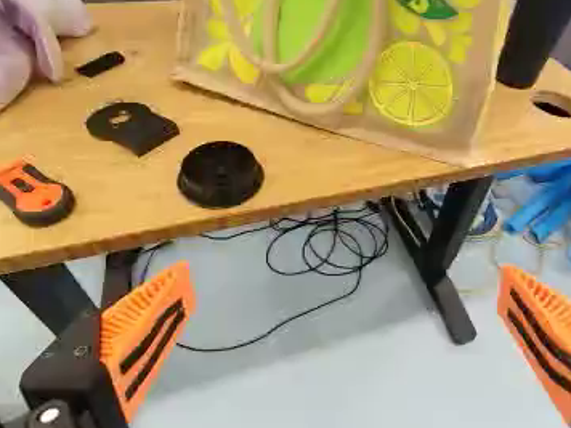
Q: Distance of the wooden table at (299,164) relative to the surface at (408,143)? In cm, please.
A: 14.2 cm or so.
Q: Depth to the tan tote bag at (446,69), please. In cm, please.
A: The depth is 40.0 cm.
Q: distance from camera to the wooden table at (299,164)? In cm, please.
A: 45.6 cm from the camera.
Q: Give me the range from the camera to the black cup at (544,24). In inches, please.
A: Close to 19.8 in.
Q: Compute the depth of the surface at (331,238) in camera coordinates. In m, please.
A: Close to 1.277 m.
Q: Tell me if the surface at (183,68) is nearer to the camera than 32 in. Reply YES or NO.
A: YES
